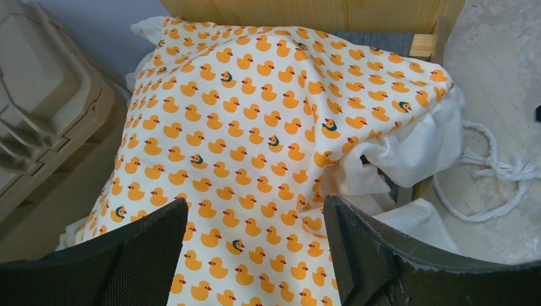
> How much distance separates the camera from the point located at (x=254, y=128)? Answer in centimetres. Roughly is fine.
~26 cm
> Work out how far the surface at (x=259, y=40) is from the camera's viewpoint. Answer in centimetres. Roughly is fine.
~26 cm
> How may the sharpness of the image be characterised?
Somewhat soft, with limited fine detail.
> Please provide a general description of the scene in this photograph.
A white fabric printed with orange ducks and a few dark penguin-like figures lies draped across the centre of the view, with plain white material showing beneath its edges. A beige plastic object is at the left, a wooden panel is at the top, and a white cord lies on a pale surface at the right. Two dark gripper fingers extend into the view from the bottom.
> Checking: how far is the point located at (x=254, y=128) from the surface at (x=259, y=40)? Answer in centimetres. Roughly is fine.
~8 cm
